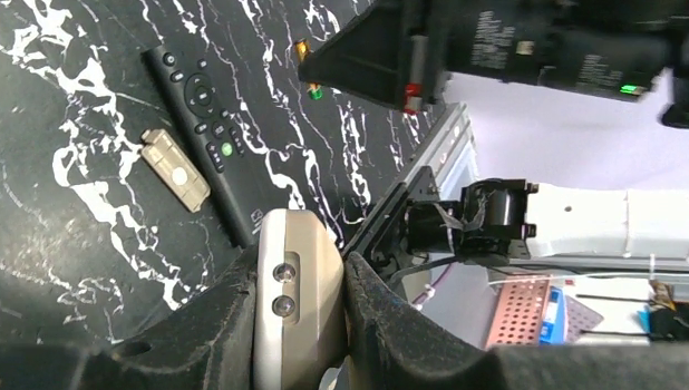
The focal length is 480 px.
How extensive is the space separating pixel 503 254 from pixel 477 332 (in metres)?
0.357

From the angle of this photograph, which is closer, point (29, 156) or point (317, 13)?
point (29, 156)

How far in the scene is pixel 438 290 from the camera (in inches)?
26.61

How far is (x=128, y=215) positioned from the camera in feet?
0.918

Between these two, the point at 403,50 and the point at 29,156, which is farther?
the point at 403,50

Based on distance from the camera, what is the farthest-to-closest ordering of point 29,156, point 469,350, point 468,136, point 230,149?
1. point 468,136
2. point 230,149
3. point 29,156
4. point 469,350

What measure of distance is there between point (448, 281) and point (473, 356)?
657 millimetres

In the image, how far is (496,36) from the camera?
26.2 cm

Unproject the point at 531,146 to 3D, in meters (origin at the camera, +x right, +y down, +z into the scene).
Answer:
(0.293, -0.076, 0.780)

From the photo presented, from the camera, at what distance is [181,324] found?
85 mm

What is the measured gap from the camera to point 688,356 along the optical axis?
35mm

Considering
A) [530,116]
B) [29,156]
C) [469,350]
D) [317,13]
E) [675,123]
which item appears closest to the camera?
[469,350]

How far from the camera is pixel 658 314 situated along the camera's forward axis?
9.002 ft

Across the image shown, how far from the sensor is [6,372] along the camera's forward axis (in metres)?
0.031

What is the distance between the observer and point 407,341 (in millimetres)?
79

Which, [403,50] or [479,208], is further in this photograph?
[479,208]

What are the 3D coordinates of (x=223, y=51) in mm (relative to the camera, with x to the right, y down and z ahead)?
(-90, -106, 353)

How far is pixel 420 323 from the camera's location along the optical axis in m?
0.089

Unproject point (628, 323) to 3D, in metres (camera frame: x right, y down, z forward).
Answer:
(1.626, 0.741, 2.856)

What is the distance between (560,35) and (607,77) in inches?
1.29

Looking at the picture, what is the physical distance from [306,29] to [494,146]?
0.468 meters

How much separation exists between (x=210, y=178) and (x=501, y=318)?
693 mm
